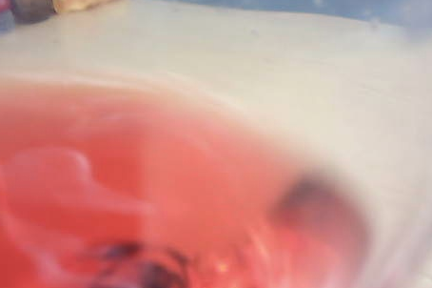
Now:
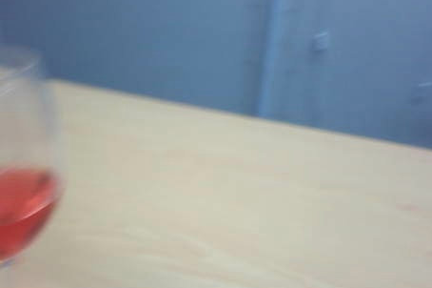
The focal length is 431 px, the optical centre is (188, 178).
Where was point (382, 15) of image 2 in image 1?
out of view
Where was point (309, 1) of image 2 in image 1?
out of view
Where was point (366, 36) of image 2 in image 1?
out of view
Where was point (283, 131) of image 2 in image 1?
out of view
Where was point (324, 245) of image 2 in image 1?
out of view
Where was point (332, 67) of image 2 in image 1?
out of view
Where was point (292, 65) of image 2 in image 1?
out of view
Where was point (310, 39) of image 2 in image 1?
out of view
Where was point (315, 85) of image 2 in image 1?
out of view
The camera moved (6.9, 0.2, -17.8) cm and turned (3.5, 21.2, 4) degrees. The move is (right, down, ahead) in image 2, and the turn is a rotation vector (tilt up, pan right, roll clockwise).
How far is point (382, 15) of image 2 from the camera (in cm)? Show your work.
Match in image 1: out of view, so can't triangulate
Depth by eye ~ 191.7 cm
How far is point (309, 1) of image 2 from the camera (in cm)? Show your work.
Match in image 1: out of view, so can't triangulate
Depth by eye ~ 202.6 cm
